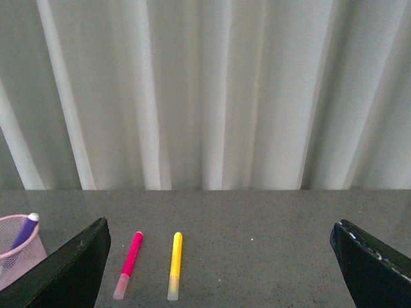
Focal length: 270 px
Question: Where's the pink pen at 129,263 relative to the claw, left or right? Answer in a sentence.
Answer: From the hand's current position, the pink pen at 129,263 is to the left.

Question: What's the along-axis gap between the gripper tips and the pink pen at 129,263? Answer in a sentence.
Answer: The approach depth from the fingertips to the pink pen at 129,263 is about 226 millimetres.

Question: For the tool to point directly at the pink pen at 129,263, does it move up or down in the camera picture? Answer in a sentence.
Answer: The gripper, to aim squarely at the pink pen at 129,263, must move in the image down.

